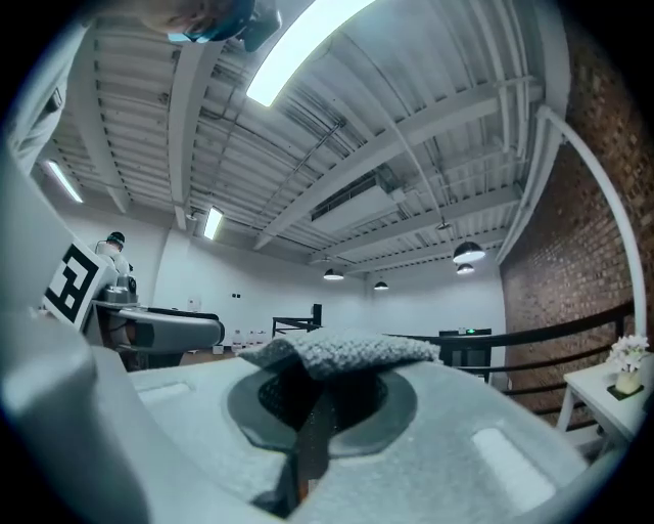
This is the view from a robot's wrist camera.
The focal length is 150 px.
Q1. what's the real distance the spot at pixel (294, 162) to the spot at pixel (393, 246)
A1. 3.74 meters

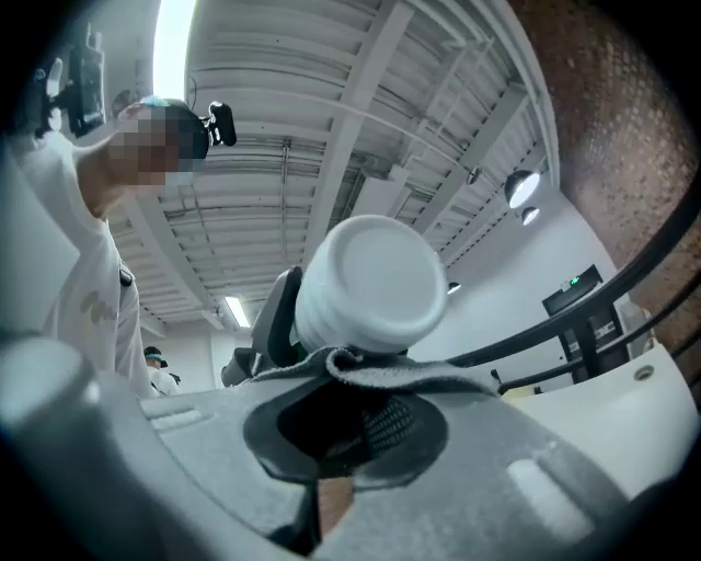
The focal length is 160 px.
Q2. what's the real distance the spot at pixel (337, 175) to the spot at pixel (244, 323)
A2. 2.93 meters

